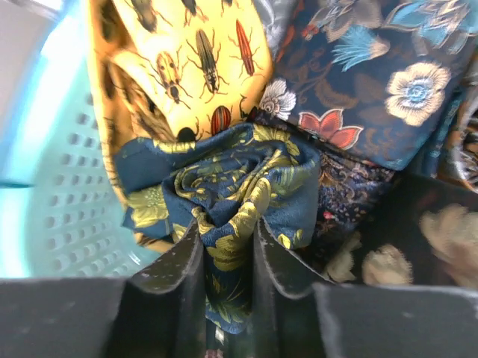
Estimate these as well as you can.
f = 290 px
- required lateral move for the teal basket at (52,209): Left
